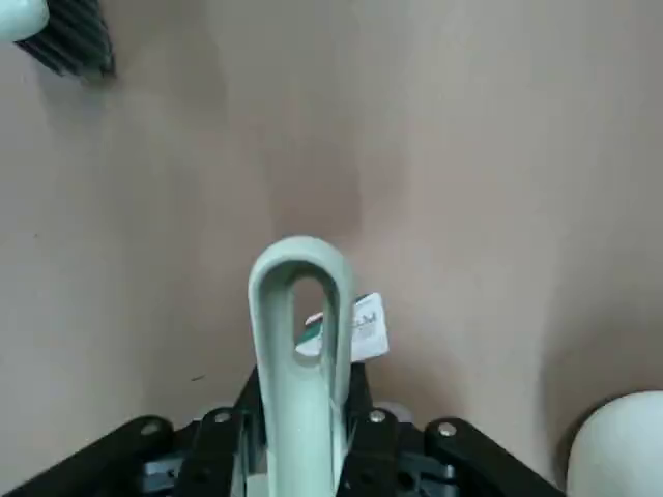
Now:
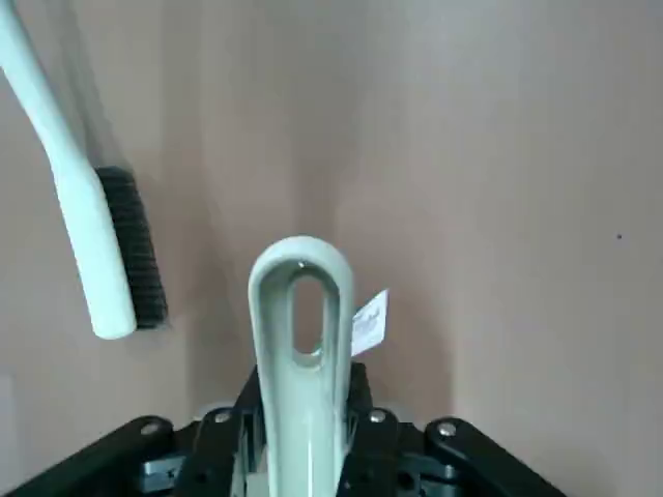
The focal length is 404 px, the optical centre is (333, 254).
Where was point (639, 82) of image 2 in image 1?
out of view
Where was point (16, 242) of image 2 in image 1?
out of view
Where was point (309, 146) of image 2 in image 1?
out of view
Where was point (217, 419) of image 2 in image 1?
on the gripper
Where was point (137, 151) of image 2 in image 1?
out of view
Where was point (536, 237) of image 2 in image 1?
out of view
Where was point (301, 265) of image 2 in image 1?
moved
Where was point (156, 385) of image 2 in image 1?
[103, 181]
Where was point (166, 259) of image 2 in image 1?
out of view
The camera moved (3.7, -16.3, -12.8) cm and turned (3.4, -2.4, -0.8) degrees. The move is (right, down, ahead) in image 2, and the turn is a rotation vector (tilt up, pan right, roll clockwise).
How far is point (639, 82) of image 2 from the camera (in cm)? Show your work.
In image 1: out of view, so can't triangulate
Depth by eye ≈ 29.4 cm
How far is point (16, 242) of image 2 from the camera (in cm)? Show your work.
In image 1: out of view, so can't triangulate
Depth by eye ≈ 39.2 cm
